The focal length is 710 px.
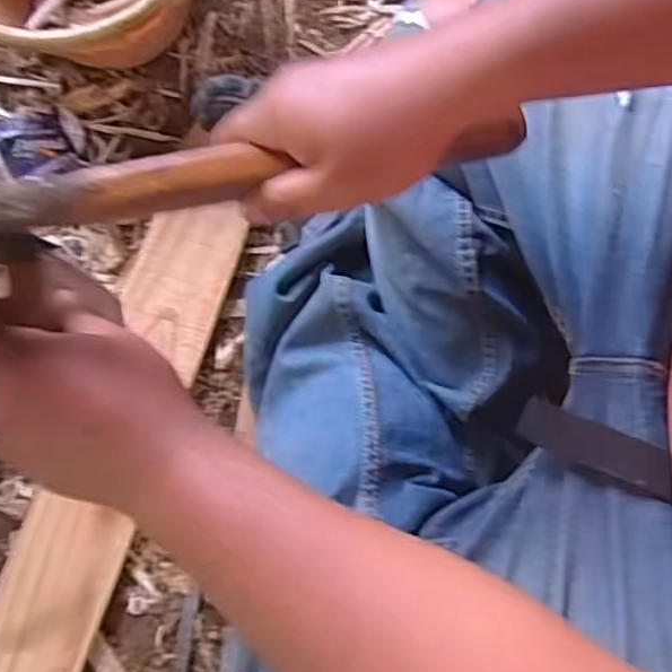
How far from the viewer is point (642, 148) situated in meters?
0.442

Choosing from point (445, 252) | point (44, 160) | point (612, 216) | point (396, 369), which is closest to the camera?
point (612, 216)

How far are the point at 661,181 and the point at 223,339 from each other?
448 mm

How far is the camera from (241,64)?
769mm

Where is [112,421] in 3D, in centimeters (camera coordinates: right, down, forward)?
(-11.0, 4.1, 37.3)

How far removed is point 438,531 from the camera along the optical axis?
1.572ft

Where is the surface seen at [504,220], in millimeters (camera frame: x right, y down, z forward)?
(124, -84, 506)

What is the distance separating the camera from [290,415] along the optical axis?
57.8cm

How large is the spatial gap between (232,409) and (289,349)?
15.1 centimetres

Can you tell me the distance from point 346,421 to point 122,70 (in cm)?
49.2

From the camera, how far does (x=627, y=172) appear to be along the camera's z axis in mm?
443

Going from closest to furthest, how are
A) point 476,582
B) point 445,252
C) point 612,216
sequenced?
point 476,582 < point 612,216 < point 445,252

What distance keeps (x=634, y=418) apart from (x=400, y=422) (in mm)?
180

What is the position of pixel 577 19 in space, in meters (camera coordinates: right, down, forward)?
(0.111, -0.145, 0.302)

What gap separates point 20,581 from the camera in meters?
0.673

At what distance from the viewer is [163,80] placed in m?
0.764

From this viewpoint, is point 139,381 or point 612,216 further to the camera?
point 612,216

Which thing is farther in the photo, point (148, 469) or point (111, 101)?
point (111, 101)

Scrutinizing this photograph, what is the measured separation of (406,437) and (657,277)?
214mm

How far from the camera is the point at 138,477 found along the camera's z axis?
366mm

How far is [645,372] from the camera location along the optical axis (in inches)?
16.18

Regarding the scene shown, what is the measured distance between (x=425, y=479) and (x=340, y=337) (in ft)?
0.484

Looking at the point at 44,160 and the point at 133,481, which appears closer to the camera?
the point at 133,481
